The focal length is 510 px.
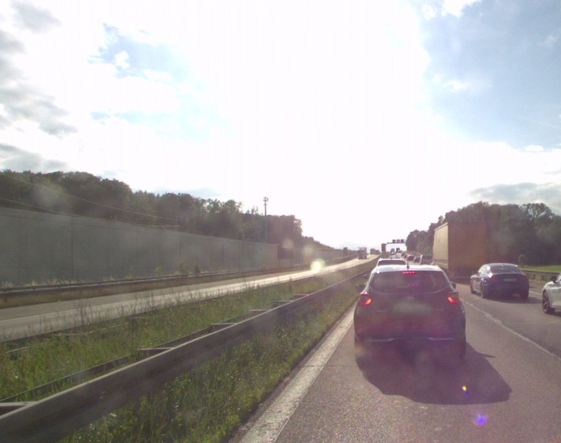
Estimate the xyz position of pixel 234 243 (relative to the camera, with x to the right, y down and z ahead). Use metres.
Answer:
(-6.27, 3.49, 82.75)

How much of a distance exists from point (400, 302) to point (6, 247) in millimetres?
35565

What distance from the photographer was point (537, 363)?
21.5 ft

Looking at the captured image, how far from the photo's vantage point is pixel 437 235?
39.8 metres

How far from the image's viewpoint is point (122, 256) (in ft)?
167

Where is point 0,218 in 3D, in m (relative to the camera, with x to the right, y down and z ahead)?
(-16.90, 0.01, 37.34)

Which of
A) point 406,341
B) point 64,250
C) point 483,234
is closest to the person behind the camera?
point 406,341

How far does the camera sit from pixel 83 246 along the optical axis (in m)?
45.4

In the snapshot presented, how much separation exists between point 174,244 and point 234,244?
21544 mm

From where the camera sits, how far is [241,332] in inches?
286

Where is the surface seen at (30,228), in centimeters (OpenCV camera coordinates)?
(-1629, 60, 3990)

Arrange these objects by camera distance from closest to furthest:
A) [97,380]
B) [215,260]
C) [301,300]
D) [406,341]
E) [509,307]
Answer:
[97,380]
[406,341]
[301,300]
[509,307]
[215,260]

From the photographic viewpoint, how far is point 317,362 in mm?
7655

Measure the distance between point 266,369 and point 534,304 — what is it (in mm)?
12012

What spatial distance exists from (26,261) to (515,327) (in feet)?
119

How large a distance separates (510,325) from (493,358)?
3942 mm

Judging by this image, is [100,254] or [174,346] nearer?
[174,346]

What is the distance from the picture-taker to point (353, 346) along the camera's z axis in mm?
8800

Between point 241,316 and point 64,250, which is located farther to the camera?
point 64,250

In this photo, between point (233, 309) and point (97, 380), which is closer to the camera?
point (97, 380)

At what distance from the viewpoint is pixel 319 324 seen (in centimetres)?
1097

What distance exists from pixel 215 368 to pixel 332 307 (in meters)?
8.19

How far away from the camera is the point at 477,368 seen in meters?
6.43
